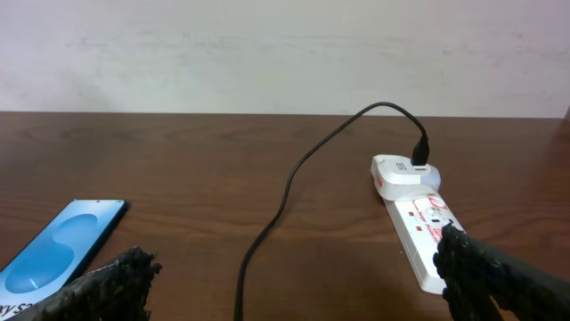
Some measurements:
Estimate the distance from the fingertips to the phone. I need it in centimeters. 30.1
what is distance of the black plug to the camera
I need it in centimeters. 33.4
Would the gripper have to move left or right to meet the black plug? right
